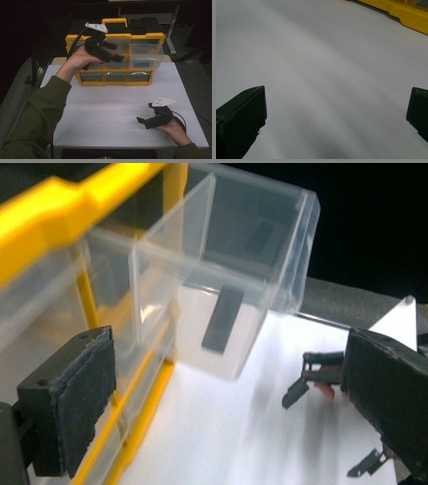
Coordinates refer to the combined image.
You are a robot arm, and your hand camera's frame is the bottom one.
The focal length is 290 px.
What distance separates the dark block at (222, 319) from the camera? 15.7 cm
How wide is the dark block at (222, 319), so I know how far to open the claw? 1.2 cm
